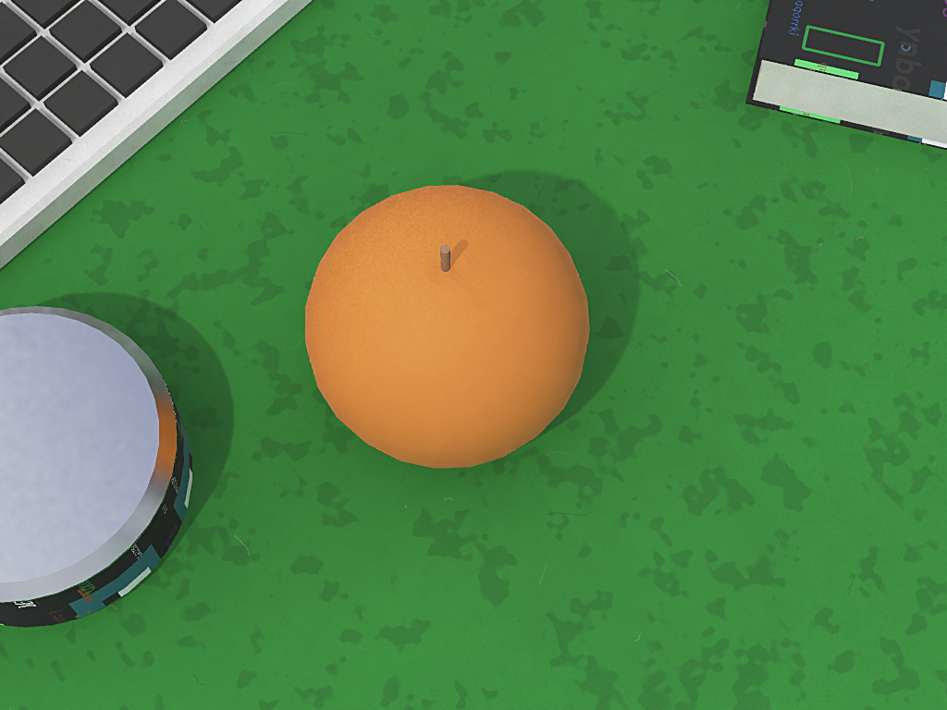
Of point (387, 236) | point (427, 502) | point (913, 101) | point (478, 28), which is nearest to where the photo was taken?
point (387, 236)

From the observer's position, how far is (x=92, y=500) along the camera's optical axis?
41.5 centimetres

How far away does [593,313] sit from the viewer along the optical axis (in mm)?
476

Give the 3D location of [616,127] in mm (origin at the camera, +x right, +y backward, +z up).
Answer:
(46, -503, 73)

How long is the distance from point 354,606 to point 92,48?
19.5 centimetres

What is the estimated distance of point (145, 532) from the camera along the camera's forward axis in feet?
1.370

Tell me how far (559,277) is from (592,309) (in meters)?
0.065

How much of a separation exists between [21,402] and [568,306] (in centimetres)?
15.0

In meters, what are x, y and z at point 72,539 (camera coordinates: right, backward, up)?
(-0.105, -0.411, -0.048)

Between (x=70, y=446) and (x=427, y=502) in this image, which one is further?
(x=427, y=502)

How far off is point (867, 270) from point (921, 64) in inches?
2.56

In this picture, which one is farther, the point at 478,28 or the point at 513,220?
the point at 478,28

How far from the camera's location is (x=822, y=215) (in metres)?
0.490

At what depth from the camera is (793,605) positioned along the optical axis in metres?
0.440

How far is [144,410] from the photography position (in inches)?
16.75

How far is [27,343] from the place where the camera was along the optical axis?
433 millimetres

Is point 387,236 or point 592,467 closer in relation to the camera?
point 387,236

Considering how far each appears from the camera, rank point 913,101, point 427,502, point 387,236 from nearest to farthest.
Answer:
1. point 387,236
2. point 427,502
3. point 913,101

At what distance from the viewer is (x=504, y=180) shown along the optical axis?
0.495m

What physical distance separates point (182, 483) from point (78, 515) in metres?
0.033

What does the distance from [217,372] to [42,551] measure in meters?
0.083

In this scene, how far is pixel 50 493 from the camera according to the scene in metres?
0.416

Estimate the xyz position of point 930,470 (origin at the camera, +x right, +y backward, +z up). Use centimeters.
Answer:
(13.3, -45.7, -3.3)
